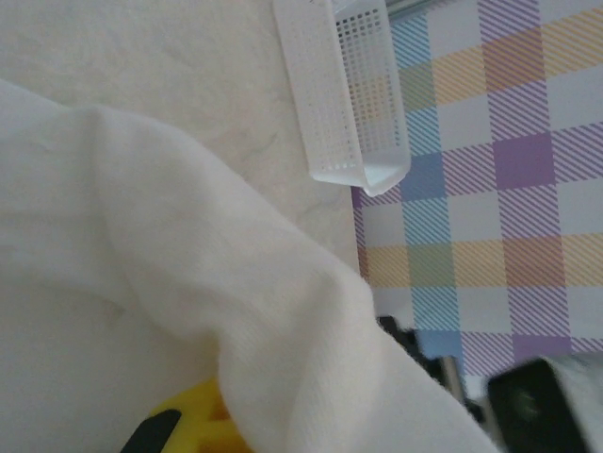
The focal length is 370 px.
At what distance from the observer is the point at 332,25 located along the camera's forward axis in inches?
18.14

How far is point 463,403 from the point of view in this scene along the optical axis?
164mm

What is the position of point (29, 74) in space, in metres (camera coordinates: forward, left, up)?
(0.262, 0.191, 0.110)

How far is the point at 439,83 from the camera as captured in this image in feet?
2.275

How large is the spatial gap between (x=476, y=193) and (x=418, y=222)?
117 mm

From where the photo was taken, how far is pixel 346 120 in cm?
49.1

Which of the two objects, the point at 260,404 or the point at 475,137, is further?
the point at 475,137

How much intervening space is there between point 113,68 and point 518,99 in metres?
0.631

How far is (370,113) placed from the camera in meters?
0.712

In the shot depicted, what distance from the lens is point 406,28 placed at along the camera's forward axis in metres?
0.714

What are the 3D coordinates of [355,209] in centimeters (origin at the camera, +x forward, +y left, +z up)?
(80.3, -12.9, 3.8)

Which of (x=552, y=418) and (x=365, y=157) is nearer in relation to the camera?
(x=552, y=418)

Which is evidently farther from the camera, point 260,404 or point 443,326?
point 443,326

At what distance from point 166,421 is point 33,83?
0.973 feet

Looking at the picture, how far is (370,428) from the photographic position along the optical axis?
5.9 cm

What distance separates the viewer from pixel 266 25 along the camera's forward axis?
0.520 meters

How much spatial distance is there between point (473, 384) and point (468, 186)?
1.249 feet

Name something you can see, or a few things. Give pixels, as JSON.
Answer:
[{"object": "basket", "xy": [349, 94]}, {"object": "t-shirt", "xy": [236, 312]}]
